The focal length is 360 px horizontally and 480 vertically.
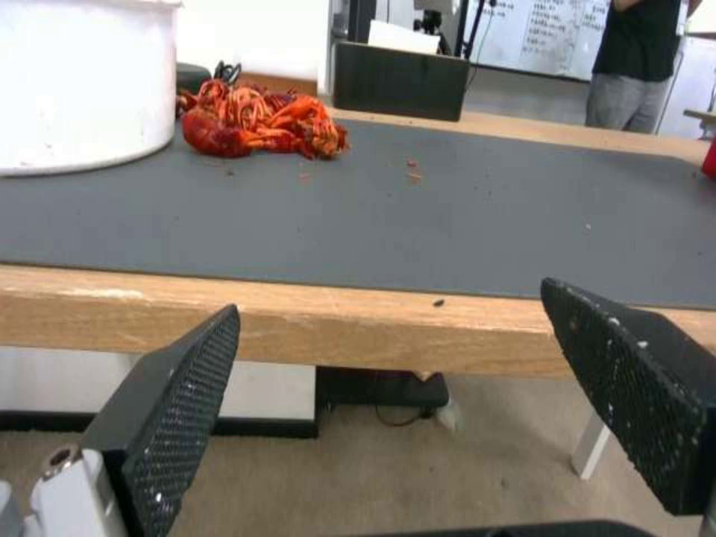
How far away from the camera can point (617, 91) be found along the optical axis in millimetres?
1763

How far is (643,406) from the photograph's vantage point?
2.97 inches

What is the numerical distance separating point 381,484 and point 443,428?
27.4cm

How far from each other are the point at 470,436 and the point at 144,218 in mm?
1135

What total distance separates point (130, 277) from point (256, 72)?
0.621 metres

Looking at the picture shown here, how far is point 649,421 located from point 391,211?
19.8 centimetres

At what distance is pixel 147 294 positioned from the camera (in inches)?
6.16

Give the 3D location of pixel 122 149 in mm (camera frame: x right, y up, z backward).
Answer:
(-175, 69, -268)

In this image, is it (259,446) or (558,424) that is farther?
(558,424)

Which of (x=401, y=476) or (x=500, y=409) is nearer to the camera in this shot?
(x=401, y=476)

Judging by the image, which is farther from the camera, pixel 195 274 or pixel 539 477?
pixel 539 477

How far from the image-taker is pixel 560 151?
0.527 meters

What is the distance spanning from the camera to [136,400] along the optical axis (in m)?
0.077

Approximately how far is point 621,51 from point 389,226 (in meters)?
2.083

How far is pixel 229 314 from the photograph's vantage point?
4.44 inches

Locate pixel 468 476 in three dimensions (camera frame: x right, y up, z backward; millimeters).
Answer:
(321, -439, -1042)

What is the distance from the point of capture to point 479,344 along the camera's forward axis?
0.555 feet

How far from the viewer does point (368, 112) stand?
0.620 m

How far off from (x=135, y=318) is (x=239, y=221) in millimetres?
78

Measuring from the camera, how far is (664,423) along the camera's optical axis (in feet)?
0.229

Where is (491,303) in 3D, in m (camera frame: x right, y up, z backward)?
(0.068, -0.012, -0.183)

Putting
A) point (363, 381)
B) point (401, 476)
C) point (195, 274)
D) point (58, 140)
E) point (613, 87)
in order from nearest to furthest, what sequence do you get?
point (195, 274), point (58, 140), point (401, 476), point (363, 381), point (613, 87)

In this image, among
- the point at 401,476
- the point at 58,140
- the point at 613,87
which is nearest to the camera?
the point at 58,140
